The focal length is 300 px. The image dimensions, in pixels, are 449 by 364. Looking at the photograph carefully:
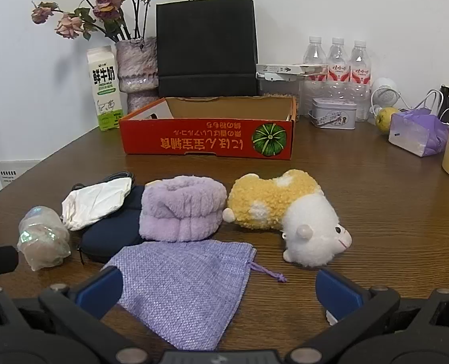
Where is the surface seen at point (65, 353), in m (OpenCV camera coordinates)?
(-0.034, 0.036, 0.048)

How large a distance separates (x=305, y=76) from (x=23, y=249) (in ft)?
2.162

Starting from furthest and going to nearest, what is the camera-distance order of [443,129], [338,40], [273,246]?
[338,40] → [443,129] → [273,246]

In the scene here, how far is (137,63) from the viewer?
0.716 metres

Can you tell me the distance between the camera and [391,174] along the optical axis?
448mm

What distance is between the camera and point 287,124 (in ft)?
1.564

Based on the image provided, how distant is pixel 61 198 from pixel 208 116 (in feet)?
1.392

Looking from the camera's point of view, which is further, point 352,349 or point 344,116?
point 344,116

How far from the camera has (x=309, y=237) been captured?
248mm

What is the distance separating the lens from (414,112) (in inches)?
20.99

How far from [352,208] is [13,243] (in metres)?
0.453

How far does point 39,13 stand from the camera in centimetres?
60.8

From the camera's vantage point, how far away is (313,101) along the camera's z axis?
2.305 feet

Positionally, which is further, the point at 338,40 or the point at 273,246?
the point at 338,40

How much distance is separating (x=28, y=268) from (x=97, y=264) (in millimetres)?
90

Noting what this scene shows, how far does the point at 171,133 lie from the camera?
0.531 m

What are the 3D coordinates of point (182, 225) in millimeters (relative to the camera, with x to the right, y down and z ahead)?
(-41, 43, 286)
